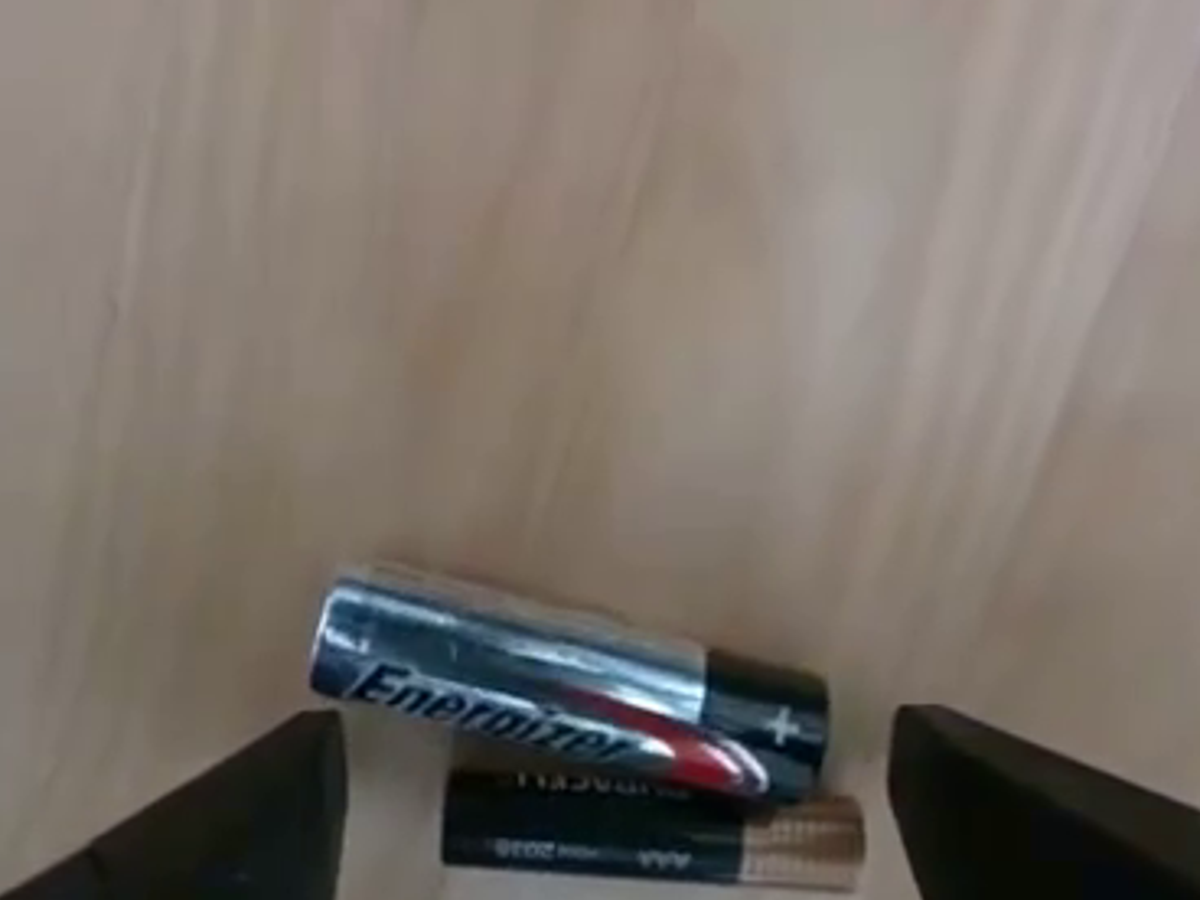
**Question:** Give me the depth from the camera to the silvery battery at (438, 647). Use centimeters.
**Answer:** Estimated at 9.0 centimeters.

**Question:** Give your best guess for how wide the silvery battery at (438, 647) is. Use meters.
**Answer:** 0.012 meters

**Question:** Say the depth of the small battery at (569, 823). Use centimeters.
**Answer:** Maybe 9.8 centimeters.

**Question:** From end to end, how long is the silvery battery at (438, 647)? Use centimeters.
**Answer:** close to 4.6 centimeters

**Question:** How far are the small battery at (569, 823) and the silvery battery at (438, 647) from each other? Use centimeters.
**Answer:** About 2.2 centimeters, straight-line.

